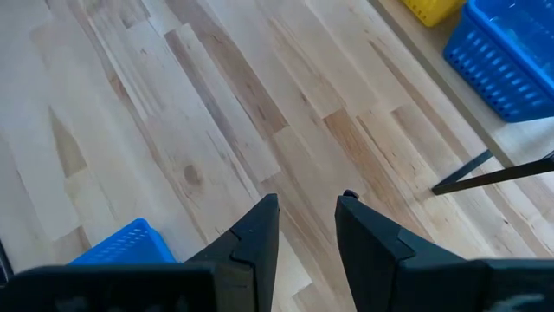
Looking at this photo, is the spot at <279, 27> farther from the camera than the spot at <301, 285>? (Y/N)
Y.
Tell me the distance from the viewpoint to the spot at <101, 132>. A rough figure will do.
0.40 meters.
Can you tell how far the spot at <145, 95> is from the camera? A rough figure will do.
0.41 meters.
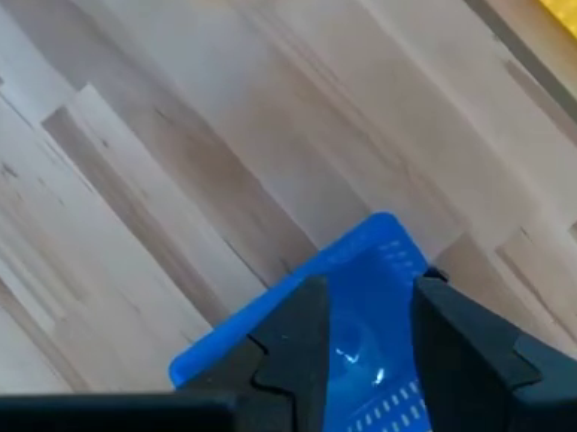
Looking at this photo, is the spot at <315, 234> farther from the camera than the spot at <449, 361>? (Y/N)
Y.
Tell me the distance from the viewpoint to the spot at <431, 364>. A rough figure will do.
0.09 meters.
Can you tell how far the spot at <152, 361> is from the camera? A rough figure will do.
0.33 meters.
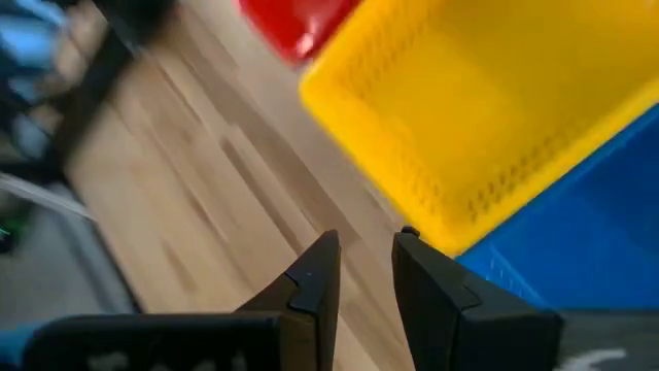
Looking at this photo, is the spot at <273, 154> farther from the camera than the spot at <610, 141>? (Y/N)
Y.
Tell me the distance from the viewpoint to the spot at <80, 234>. A rough figure will do.
0.64 meters.
Can you tell how far the spot at <134, 31> is from the camera? A rough figure will do.
0.50 meters.
